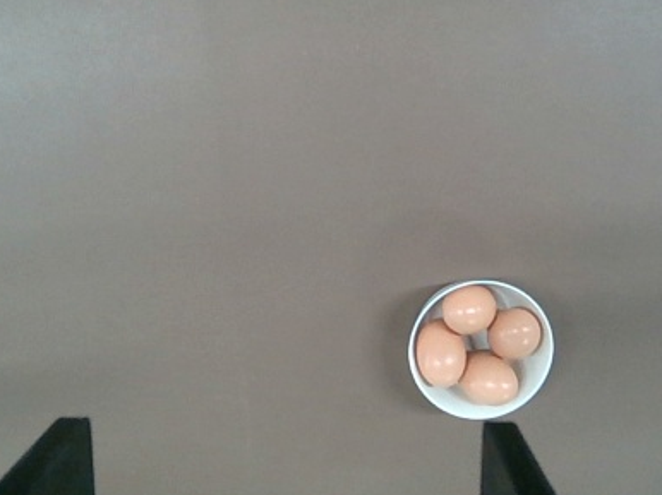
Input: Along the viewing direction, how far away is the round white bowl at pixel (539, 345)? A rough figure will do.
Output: Maybe 54 cm.
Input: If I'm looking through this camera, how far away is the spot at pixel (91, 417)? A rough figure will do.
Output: 61 cm, roughly.
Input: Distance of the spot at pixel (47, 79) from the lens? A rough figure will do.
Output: Maybe 54 cm.
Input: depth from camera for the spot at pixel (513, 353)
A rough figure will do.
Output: The camera is 54 cm from the spot at pixel (513, 353).
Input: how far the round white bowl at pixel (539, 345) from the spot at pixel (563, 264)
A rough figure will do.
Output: Looks like 8 cm.
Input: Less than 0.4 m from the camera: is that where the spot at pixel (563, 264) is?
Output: no
